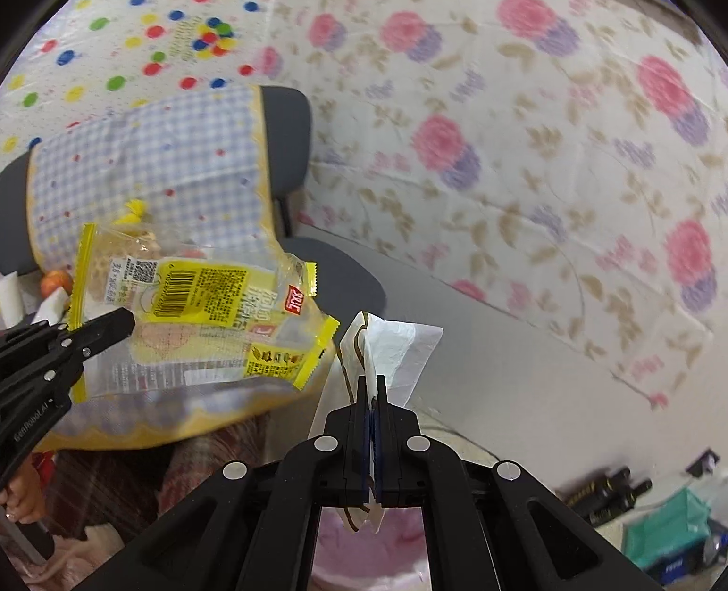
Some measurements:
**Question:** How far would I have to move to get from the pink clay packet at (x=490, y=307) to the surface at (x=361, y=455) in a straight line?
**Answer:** can't see any pink clay packet

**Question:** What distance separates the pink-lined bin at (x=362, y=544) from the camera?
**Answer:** about 42.6 centimeters

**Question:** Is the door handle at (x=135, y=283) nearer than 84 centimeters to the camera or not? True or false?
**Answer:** no door handle visible

